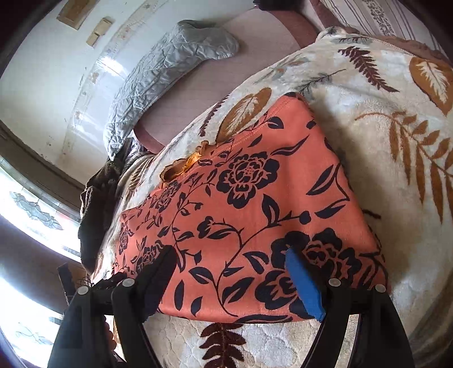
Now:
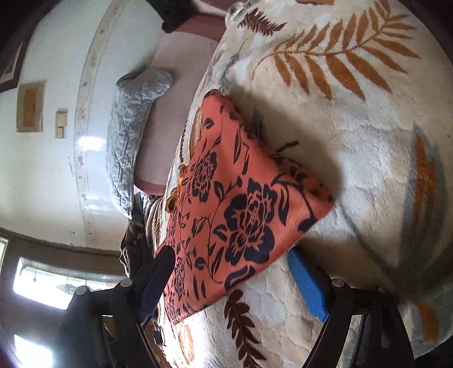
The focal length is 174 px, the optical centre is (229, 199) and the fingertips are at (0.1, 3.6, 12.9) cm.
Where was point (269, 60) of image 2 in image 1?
[386, 121]
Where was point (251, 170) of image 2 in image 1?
[338, 222]
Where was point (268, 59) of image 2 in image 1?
[385, 119]
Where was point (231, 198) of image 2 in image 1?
[288, 230]
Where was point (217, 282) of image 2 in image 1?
[228, 313]
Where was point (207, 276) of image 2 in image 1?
[212, 296]
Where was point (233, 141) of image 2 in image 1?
[318, 172]
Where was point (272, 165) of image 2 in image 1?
[372, 237]
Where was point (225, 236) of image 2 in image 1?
[262, 268]
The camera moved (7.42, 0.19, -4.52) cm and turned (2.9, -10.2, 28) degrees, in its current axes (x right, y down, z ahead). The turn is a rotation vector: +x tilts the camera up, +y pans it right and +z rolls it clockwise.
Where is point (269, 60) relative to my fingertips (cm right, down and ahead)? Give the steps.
Same point in image 1: (386, 121)
Lens distortion: too large to triangulate
Depth by eye ~ 13.0 cm
Right of the camera ~ 4.0 cm
Down from the camera ~ -13.9 cm
Offset = (right, down, depth) - fingertips = (4.0, -13.9, 13.0) - (0.1, 3.6, 12.9) = (3.9, -17.5, 0.1) cm
Would the fingertips close on that exact spot? no
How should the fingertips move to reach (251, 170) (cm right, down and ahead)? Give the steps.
Same point in image 1: (338, 222)
Lens distortion: too large to triangulate
Depth by eye ~ 13.1 cm
Right of the camera = (x - centre x) * depth / focal length = (251 - 229) * 13.1 / 174 = 1.7 cm
Down from the camera = (y - centre y) * depth / focal length = (170 - 199) * 13.1 / 174 = -2.2 cm
Offset = (right, down, depth) - fingertips = (1.7, -2.2, 13.1) - (0.1, 3.6, 12.9) = (1.6, -5.8, 0.2) cm
Would the fingertips close on that exact spot? no
